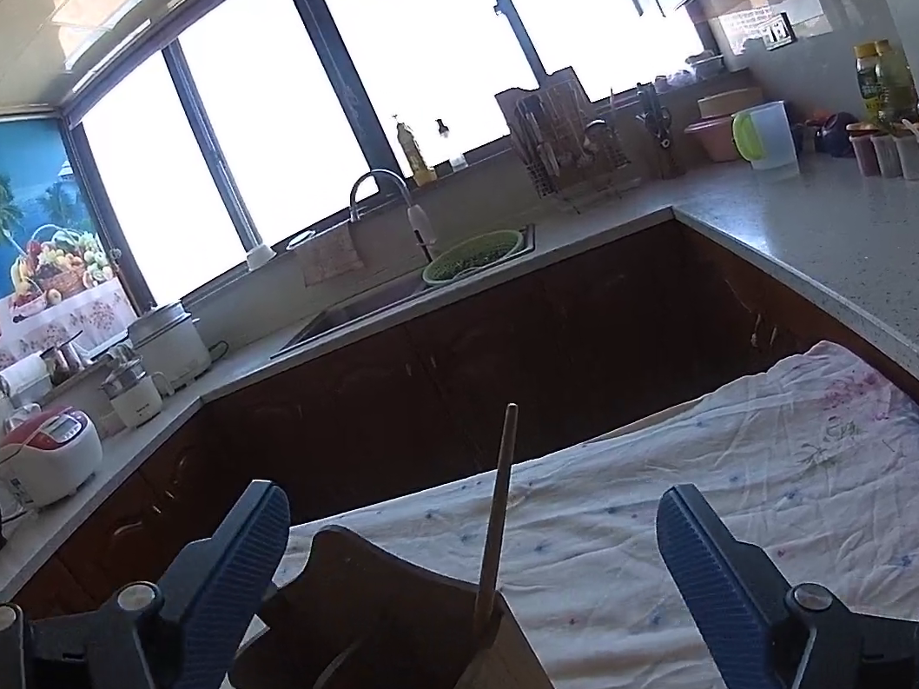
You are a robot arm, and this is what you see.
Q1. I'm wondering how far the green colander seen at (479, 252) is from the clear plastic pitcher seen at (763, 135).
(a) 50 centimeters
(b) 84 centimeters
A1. b

